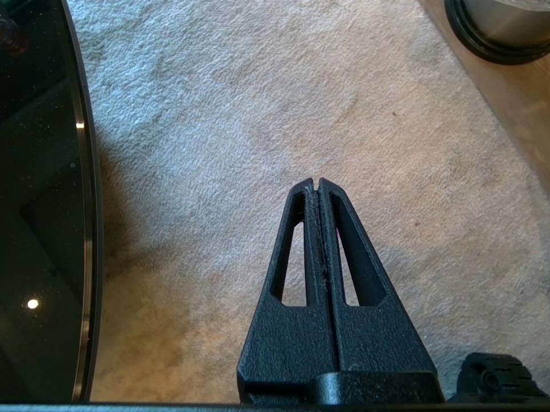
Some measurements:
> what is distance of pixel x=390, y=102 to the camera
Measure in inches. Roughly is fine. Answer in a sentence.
The scene depth at pixel x=390, y=102 is 25 inches.
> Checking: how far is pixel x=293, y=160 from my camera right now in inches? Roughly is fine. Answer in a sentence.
Measured from the camera, pixel x=293, y=160 is 25 inches away.
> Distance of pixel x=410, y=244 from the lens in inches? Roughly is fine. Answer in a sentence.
The range from the camera to pixel x=410, y=244 is 25 inches.
